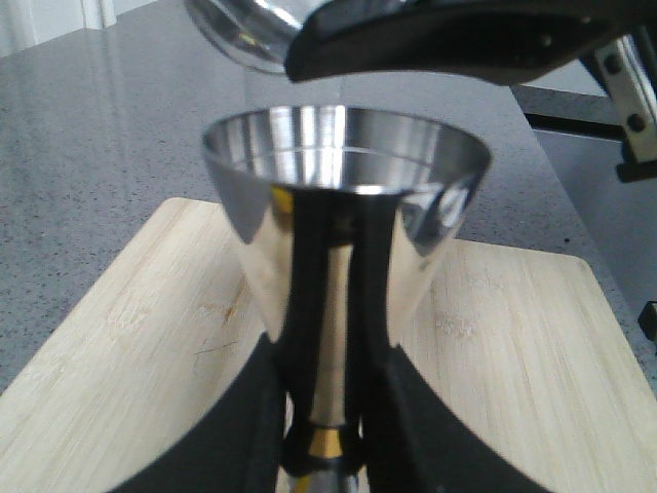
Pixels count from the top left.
1. In three-dimensional space, how far apart are point (468,418) and point (530,339)? Reply in plain English.
Going straight from point (468,418) to point (530,339) covers 0.066 meters.
2. Where along the depth axis is point (222,72), counting from the camera? Reply in plain English.
The camera is separated from point (222,72) by 0.648 meters.
3. What is the direct line distance between point (379,88) and point (570,174)? Reply in plain English.
As the crow flies, point (379,88) to point (570,174) is 0.344 meters.
4. I want the one farther from the camera, point (570,174) or point (530,339). Reply in plain English.
Of point (570,174) and point (530,339), the camera is farther from point (570,174).
5. hey which is further back, point (379,88) or point (558,62)
Reply in plain English.
Looking at point (379,88) and point (558,62), the one further back is point (379,88).
